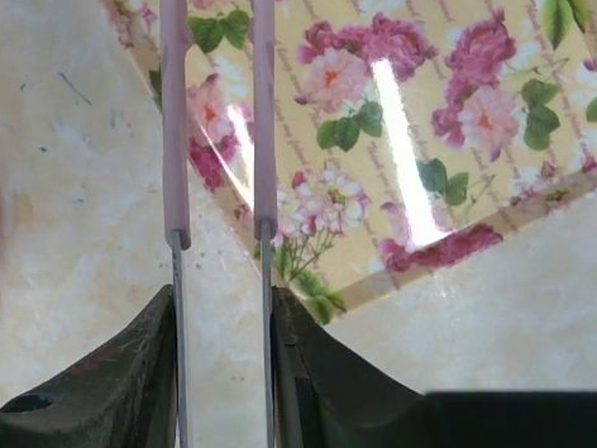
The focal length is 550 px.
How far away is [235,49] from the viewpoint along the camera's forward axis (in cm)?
28.0

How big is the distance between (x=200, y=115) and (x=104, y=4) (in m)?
0.072

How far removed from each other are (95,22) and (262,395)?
235mm

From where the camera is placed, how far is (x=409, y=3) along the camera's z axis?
0.908 ft

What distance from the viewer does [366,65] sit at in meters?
0.283

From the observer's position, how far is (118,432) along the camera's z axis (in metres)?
0.064

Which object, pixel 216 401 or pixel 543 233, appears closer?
pixel 543 233

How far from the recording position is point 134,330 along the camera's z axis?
10.6cm

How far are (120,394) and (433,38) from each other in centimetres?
25.6

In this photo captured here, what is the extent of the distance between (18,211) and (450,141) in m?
0.244

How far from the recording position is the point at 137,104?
0.948ft

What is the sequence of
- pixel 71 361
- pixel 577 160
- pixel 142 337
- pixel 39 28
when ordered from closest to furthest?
pixel 142 337 < pixel 39 28 < pixel 577 160 < pixel 71 361

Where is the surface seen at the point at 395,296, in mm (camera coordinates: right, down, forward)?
(55, 42, 321)

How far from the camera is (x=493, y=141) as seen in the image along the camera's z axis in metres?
0.297

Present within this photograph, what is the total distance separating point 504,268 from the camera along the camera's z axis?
1.047ft

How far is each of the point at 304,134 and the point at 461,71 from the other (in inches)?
3.36

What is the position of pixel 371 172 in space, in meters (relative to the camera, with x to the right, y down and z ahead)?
(0.038, -0.027, 0.298)

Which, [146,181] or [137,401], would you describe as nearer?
[137,401]

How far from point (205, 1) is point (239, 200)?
10.5cm

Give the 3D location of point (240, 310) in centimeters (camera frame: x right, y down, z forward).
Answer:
(-3.4, 5.1, 32.0)

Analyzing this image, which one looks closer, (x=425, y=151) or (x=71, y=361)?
(x=425, y=151)

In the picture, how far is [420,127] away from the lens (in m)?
0.293

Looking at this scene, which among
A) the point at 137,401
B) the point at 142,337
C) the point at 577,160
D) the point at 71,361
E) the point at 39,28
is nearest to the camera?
the point at 137,401
